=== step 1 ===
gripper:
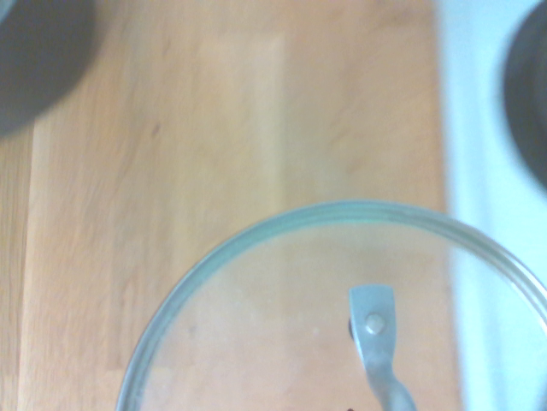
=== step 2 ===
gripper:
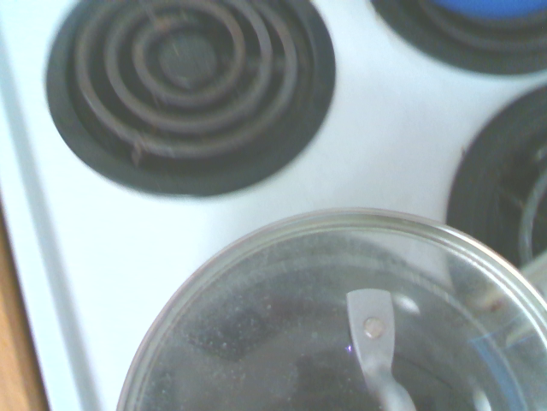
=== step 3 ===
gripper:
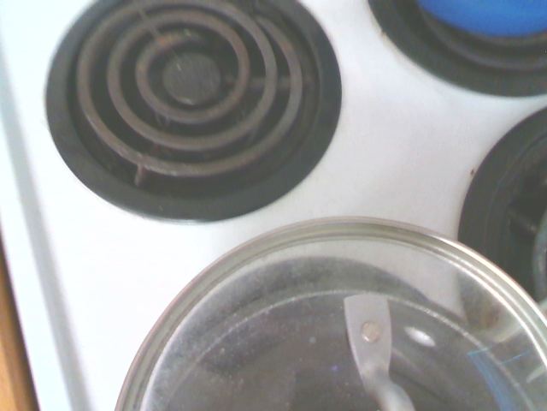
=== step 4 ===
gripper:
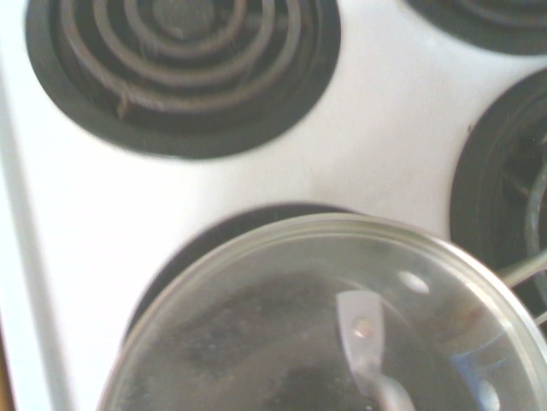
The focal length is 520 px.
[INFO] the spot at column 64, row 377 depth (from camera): 26.0 cm
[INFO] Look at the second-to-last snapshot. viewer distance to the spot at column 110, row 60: 32.7 cm
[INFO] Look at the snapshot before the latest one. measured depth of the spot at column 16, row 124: 31.7 cm
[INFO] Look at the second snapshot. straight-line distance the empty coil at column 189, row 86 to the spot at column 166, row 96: 1.6 cm
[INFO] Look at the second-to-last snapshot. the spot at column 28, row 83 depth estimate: 32.5 cm
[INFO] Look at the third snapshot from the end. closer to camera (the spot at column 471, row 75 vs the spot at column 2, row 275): the spot at column 2, row 275
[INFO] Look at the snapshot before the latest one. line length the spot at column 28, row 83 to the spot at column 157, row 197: 11.0 cm
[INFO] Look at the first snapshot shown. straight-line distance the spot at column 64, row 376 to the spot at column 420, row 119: 27.7 cm
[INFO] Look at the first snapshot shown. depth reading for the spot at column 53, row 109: 35.0 cm
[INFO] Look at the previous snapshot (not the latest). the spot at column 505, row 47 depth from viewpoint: 35.1 cm
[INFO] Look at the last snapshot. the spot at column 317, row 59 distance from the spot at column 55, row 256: 18.7 cm
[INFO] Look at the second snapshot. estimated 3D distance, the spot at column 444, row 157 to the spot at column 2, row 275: 27.6 cm
